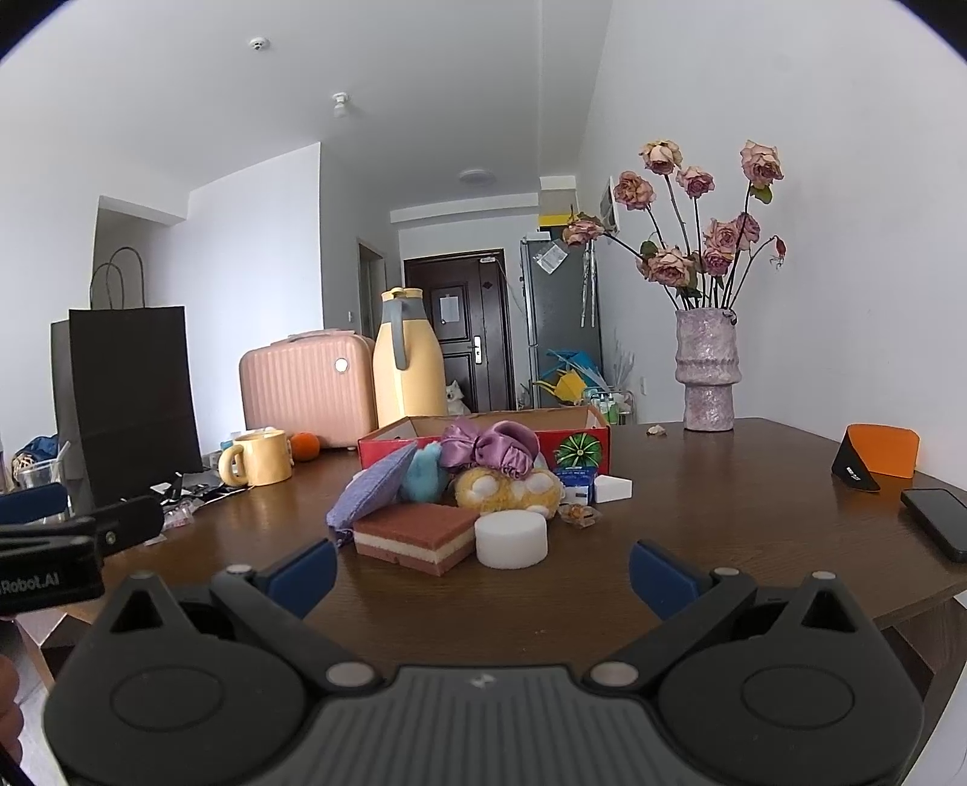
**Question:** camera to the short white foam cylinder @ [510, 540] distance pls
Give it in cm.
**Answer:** 33.3 cm

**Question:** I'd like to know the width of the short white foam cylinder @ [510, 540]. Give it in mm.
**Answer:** 57 mm

